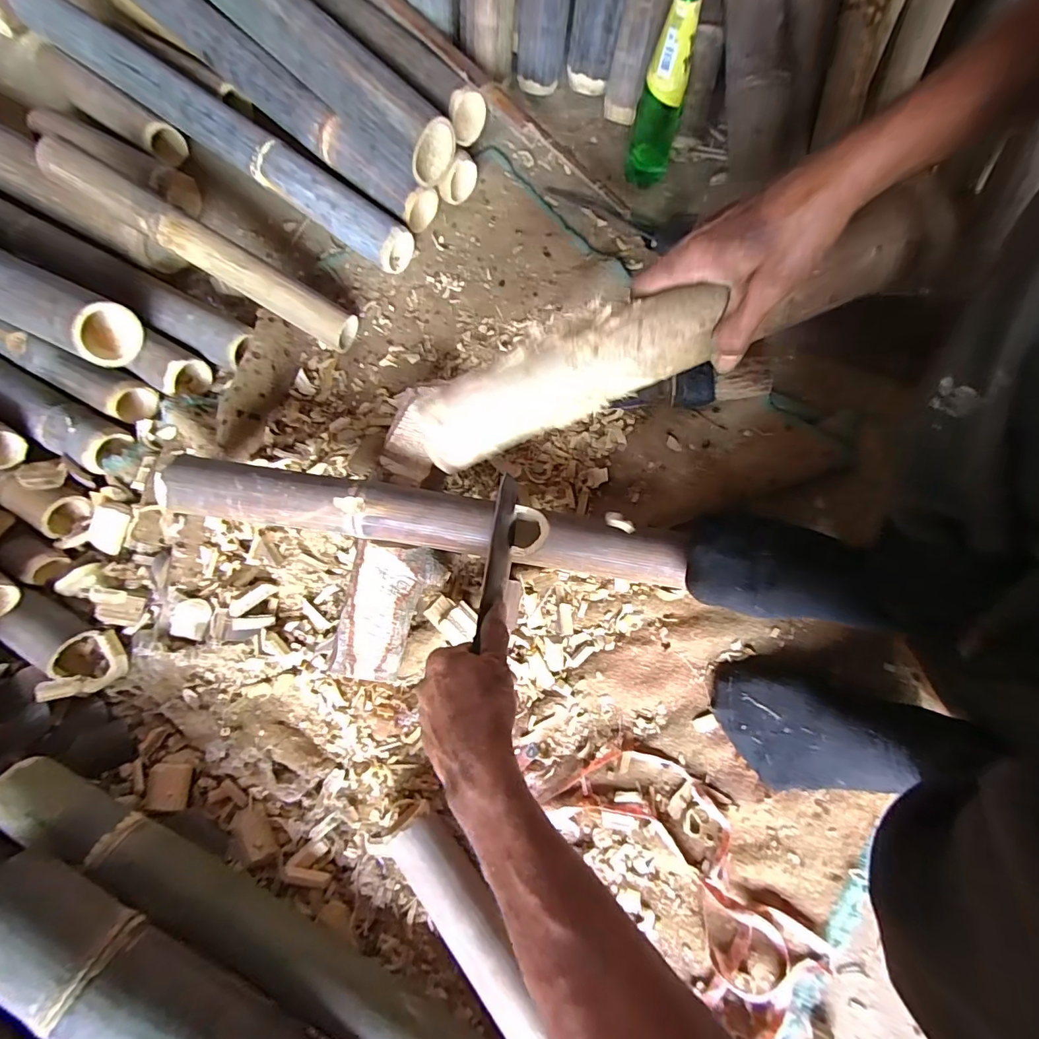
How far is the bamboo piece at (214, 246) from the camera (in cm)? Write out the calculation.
Edge pixels: (36, 147), (353, 339)
True size ≈ 44.4 cm
Size in pixels = √((353 - 36)² + (339 - 147)²) = 371 px
Focal length ≈ 470 px
Distance = focal length × true size / size in pixels = 470 × 44.4 / 371 = 56.2 cm
